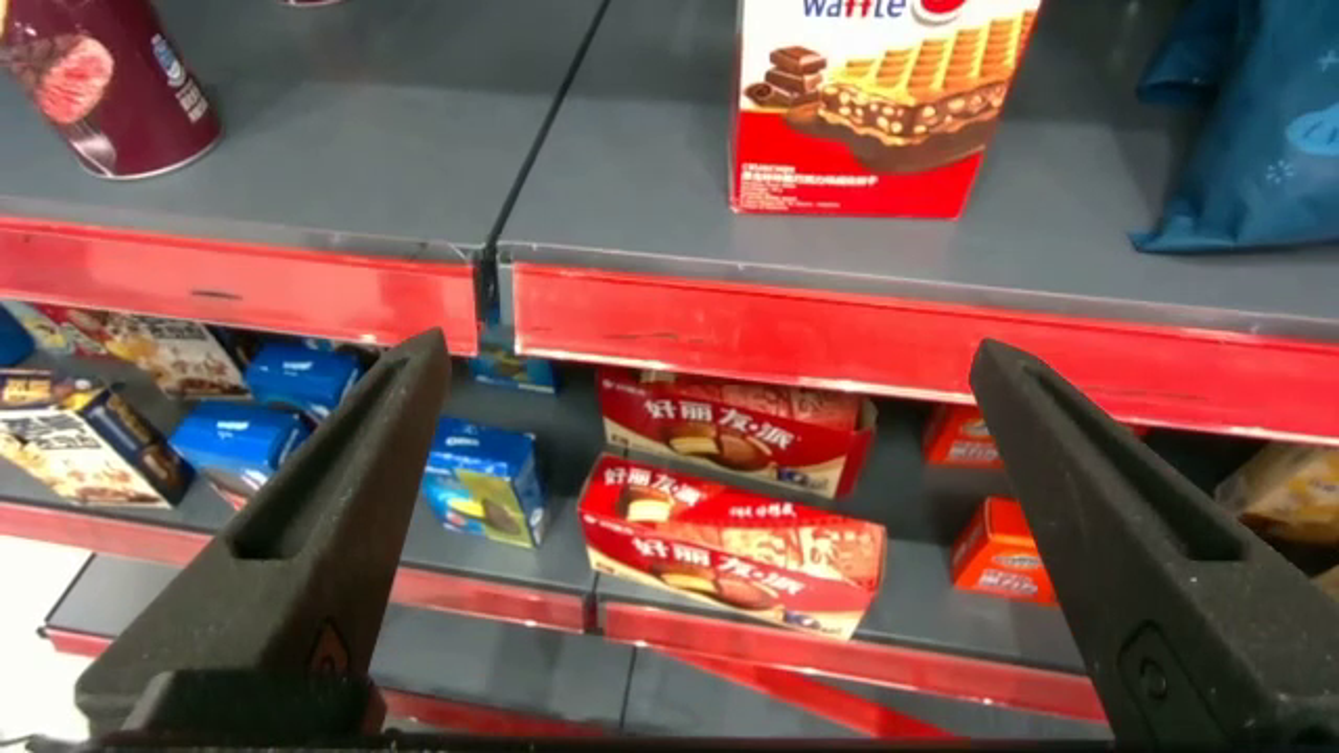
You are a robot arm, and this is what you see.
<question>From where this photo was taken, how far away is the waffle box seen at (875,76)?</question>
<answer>24.6 cm</answer>
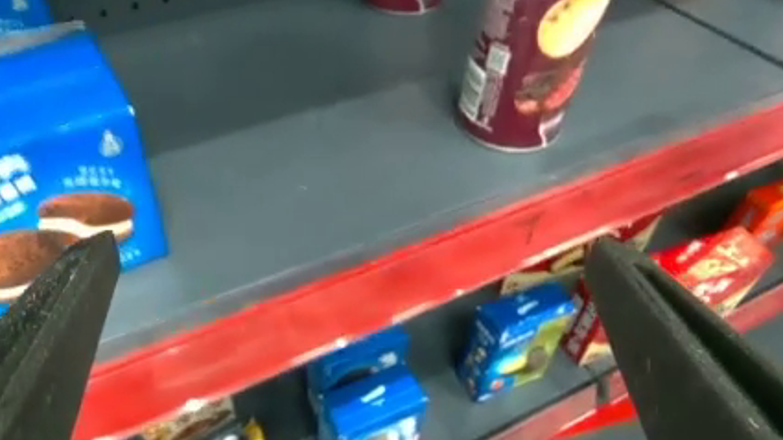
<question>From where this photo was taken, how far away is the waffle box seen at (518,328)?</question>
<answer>63.5 cm</answer>
